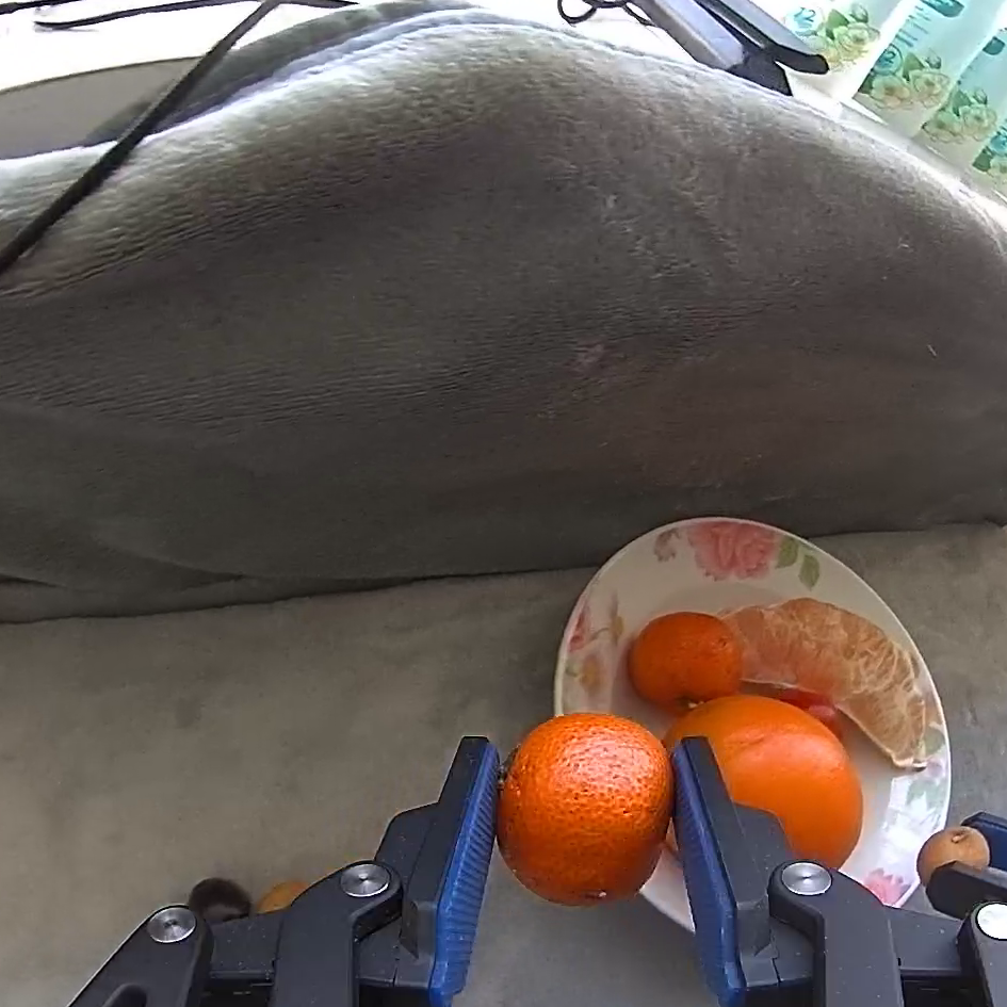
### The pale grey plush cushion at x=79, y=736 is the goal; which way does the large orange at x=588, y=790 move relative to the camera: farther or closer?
farther

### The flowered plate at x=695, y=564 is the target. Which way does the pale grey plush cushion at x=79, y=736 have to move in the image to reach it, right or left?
right

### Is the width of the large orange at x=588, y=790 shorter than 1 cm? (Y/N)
N

